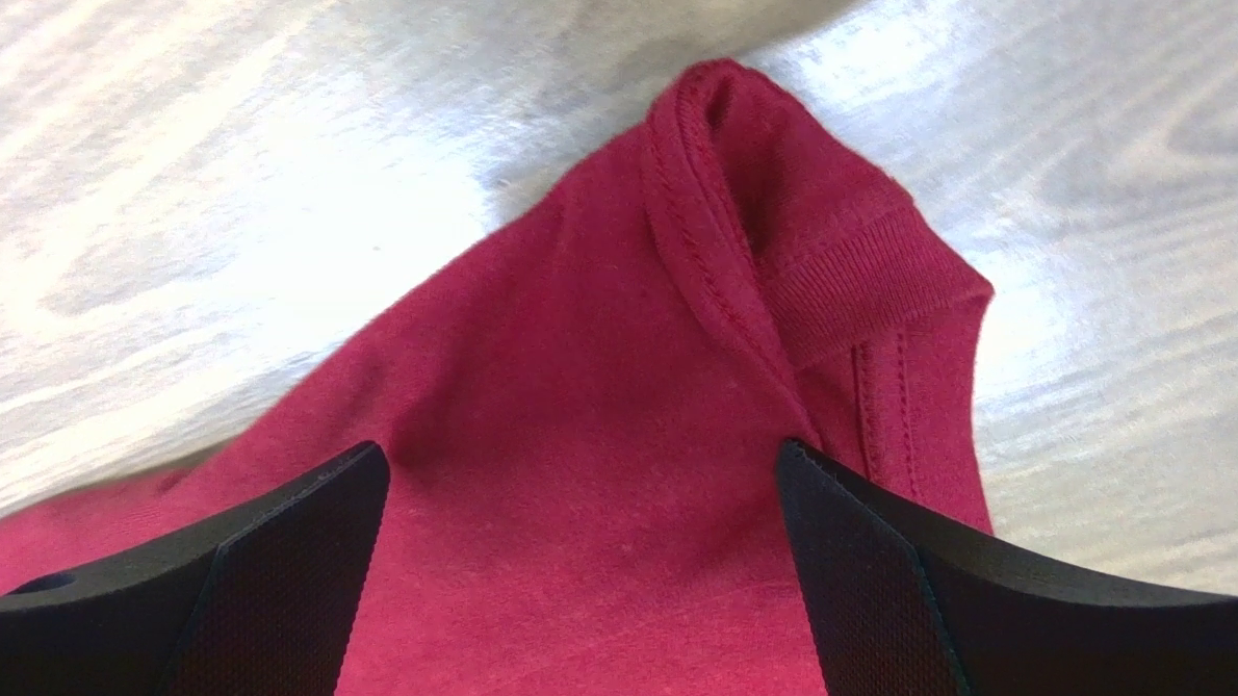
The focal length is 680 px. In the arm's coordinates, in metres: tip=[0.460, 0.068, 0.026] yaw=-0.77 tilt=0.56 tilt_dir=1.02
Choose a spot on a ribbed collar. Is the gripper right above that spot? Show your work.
Ribbed collar: pixel (811, 255)
Going straight down, the gripper lands at: (585, 447)
Offset right in the image ~ 0.046 m
Offset up in the image ~ 0.045 m
Image right, in the arm's axes = (cos(yaw), sin(yaw)) = (cos(-0.77), sin(-0.77)) = (0.718, -0.696)
Image up, in the arm's axes = (-sin(yaw), cos(yaw)) = (0.696, 0.718)
Move = offset right * image right + offset up * image up = 0.046 * (0.718, -0.696) + 0.045 * (0.696, 0.718) = (0.064, 0.000) m
Target = tip + move = (0.460, 0.068) + (0.064, 0.000) = (0.524, 0.068) m
Length of the move = sqrt(0.064**2 + 0.000**2) = 0.064 m
Lined up (within 0.02 m)? 0.064 >= 0.02, so no
